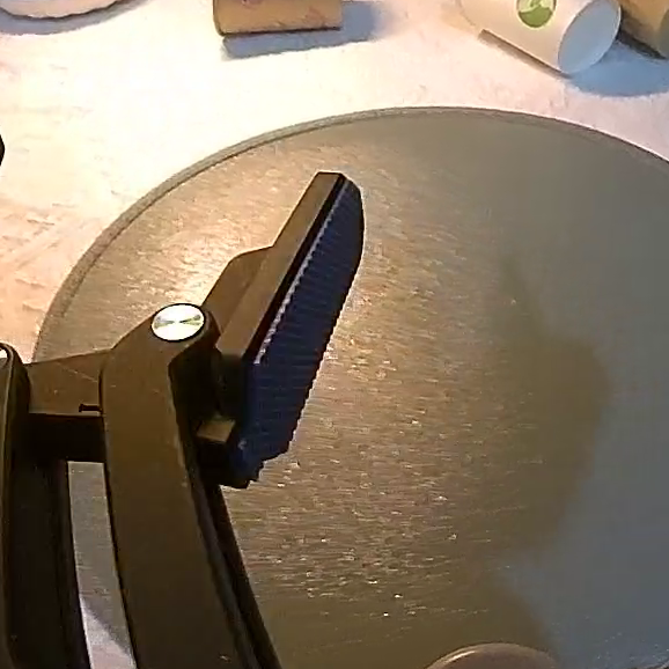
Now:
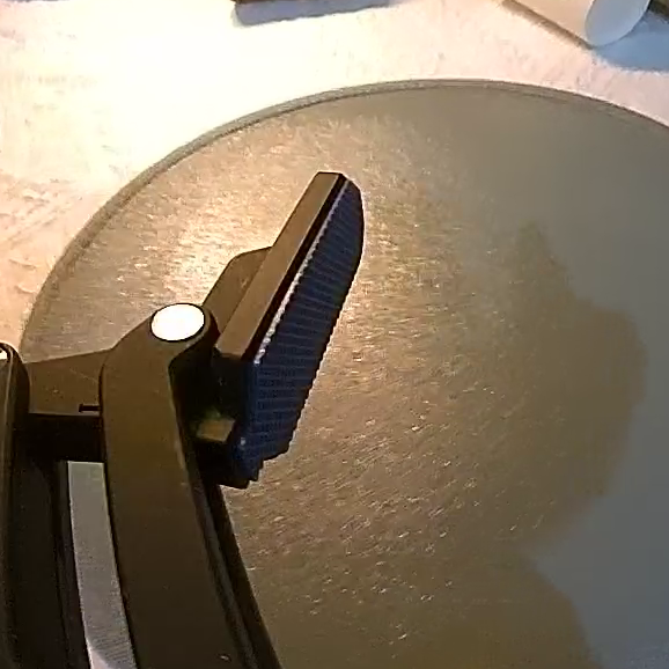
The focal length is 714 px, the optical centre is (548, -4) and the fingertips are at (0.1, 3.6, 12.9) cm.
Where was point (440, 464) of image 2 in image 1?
[437, 455]
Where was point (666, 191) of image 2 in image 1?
[641, 207]
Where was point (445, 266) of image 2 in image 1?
[434, 276]
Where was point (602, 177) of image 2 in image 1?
[580, 195]
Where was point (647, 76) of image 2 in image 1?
[617, 101]
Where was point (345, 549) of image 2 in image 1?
[346, 538]
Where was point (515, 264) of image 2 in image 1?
[501, 274]
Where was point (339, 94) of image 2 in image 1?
[327, 122]
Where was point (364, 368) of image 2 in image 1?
[362, 369]
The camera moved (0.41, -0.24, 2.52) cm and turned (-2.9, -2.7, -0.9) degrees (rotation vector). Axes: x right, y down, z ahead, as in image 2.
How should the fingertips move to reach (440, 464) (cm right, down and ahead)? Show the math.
In image 1: (437, 455)
Lens distortion: noticeable, but triangulation still works here
With the camera's turn undone = (437, 455) rotated by (2.9, 2.7, 0.9) degrees = (467, 401)
Parallax in y = 401 - 464 = -63 px
Pixels from centre = 401 - (-4) = 405 px
Depth = (focal length * move down - pixels from centre * move ahead) / parallax = (714 * (-0.24) - 405 * 2.52) / (-63) = (-171.36 - 1020.6) / (-63) = -1191.96 / (-63) = 18.9 cm
Right of the camera ~ -3.4 cm
Down from the camera ~ 14.9 cm
From the fingertips = (right, down, depth) - fingertips = (-3.4, 14.9, 18.9) - (0.1, 3.6, 12.9) = (-3.5, 11.3, 6.0) cm
Between the fingers? no
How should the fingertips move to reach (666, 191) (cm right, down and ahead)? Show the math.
In image 1: (641, 207)
Lens distortion: small
With the camera's turn undone = (641, 207) rotated by (2.9, 2.7, 0.9) degrees = (671, 171)
Parallax in y = 171 - 191 = -20 px
Pixels from centre = 171 - (-4) = 175 px
Depth = (focal length * move down - pixels from centre * move ahead) / parallax = (714 * (-0.24) - 175 * 2.52) / (-20) = (-171.36 - 441) / (-20) = -612.36 / (-20) = 30.6 cm
Right of the camera ~ 5.2 cm
Down from the camera ~ 8.7 cm
From the fingertips = (right, down, depth) - fingertips = (5.2, 8.7, 30.6) - (0.1, 3.6, 12.9) = (5.1, 5.1, 17.7) cm
Between the fingers? no
